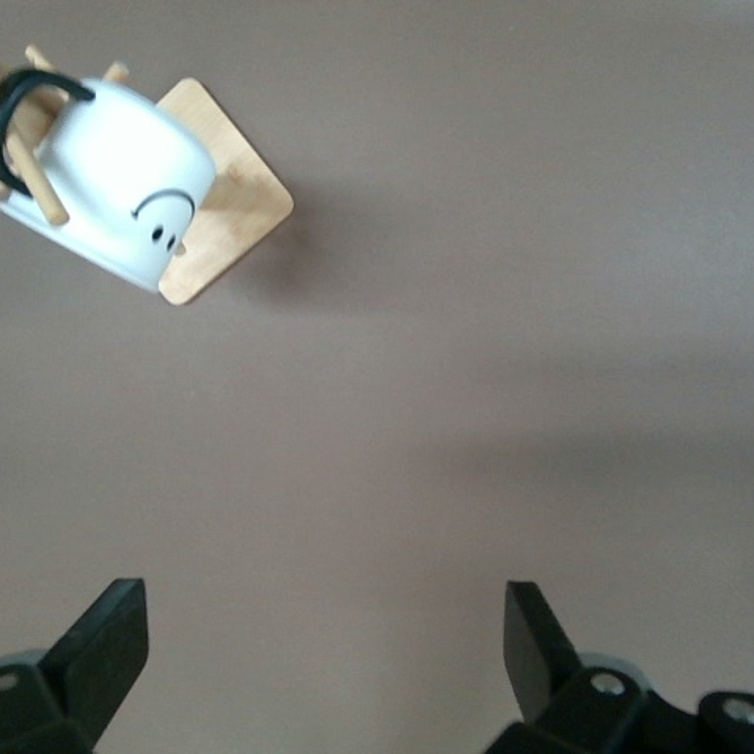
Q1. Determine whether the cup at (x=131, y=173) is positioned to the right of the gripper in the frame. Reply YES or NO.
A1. NO.

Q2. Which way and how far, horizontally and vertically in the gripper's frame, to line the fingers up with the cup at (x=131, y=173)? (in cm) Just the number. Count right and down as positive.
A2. [-11.1, -15.7]

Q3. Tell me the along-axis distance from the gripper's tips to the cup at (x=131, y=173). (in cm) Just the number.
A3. 16.4

